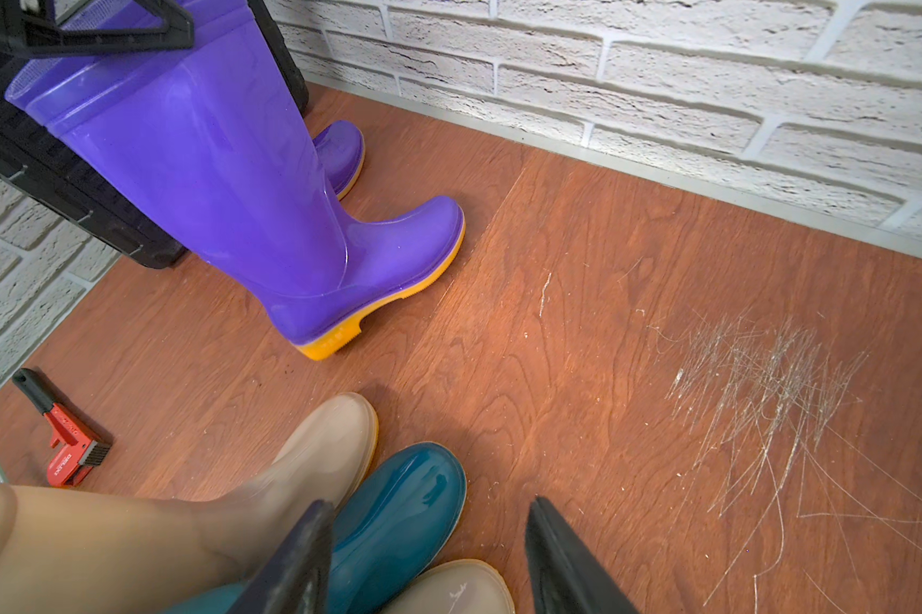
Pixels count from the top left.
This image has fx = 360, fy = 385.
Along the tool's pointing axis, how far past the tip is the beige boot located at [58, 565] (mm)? roughly 30 mm
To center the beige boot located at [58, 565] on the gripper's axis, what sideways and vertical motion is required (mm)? 161 mm to the left and 72 mm down
